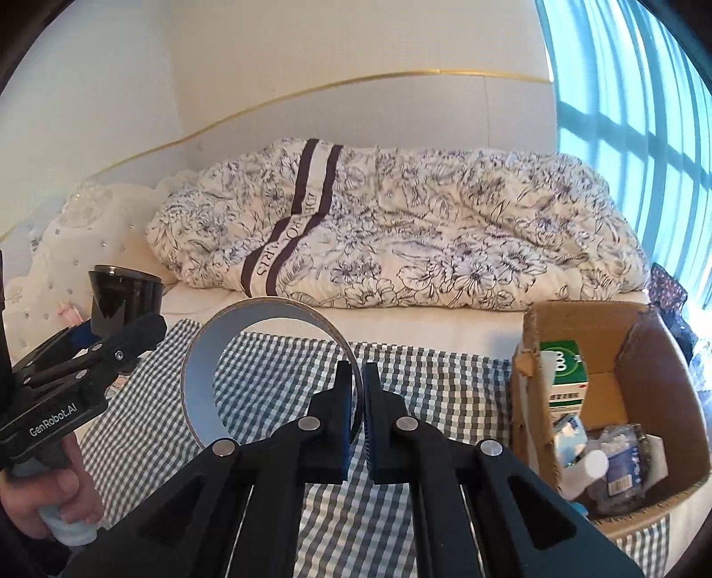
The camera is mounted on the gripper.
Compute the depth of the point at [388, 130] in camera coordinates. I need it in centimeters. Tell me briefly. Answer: About 104.4 centimetres from the camera.
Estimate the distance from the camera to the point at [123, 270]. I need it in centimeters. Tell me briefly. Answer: Roughly 12.1 centimetres.
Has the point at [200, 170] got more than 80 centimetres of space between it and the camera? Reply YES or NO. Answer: YES
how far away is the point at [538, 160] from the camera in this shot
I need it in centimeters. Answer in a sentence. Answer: It's about 61.0 centimetres away.
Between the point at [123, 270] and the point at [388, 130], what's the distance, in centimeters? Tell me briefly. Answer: approx 120.8 centimetres
